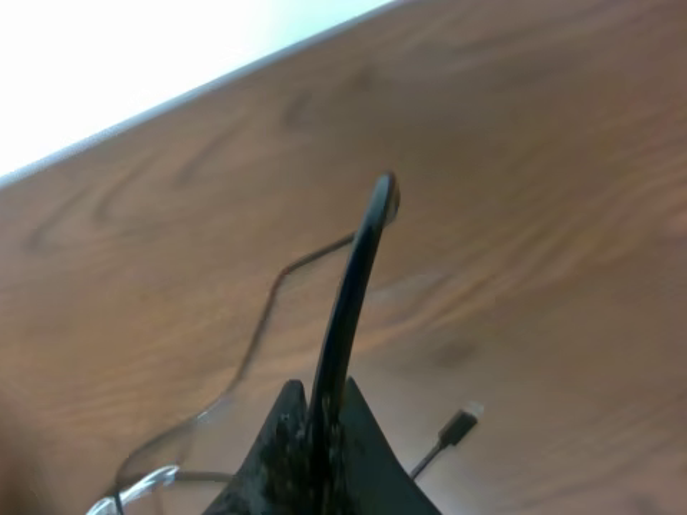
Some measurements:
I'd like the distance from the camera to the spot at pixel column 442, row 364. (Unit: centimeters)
43.1
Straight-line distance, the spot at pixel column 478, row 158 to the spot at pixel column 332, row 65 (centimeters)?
19.3
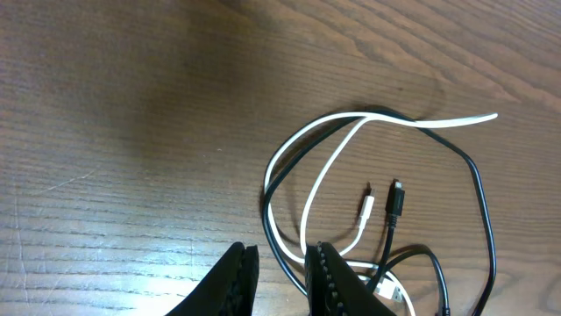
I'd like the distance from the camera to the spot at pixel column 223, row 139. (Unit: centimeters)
18.2
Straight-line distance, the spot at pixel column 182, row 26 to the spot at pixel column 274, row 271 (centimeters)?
16.9
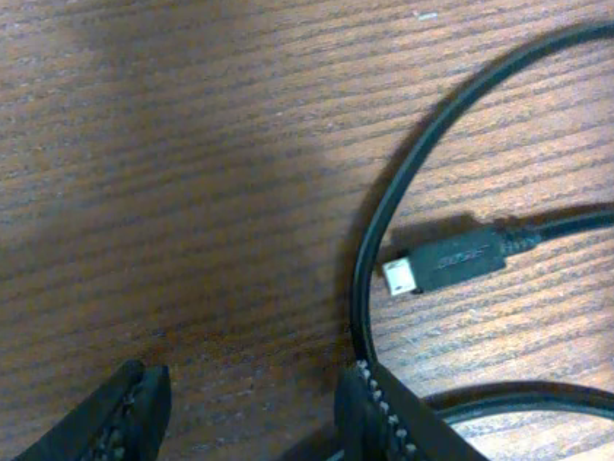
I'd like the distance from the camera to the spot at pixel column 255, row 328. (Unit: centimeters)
10.2
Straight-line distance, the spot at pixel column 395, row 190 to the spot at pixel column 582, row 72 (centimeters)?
6.0
